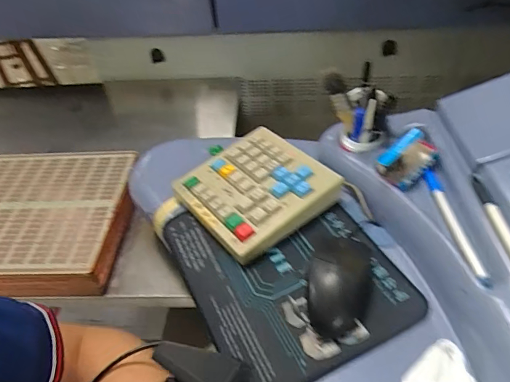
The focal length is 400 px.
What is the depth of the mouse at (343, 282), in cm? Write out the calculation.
Endpoints: (336, 237), (336, 339)
True size ~ 10.3 cm
Size in pixels = 339 - 237 = 102 px
Distance from the camera = focal length * true size / size in pixels = 400 * 10.3 / 102 = 40.4 cm
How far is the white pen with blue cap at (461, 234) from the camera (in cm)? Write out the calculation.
Endpoints: (425, 170), (486, 286)
True size ~ 13.2 cm
Size in pixels = sqrt((486 - 425)**2 + (286 - 170)**2) = 131 px
Distance from the camera = focal length * true size / size in pixels = 400 * 13.2 / 131 = 40.3 cm
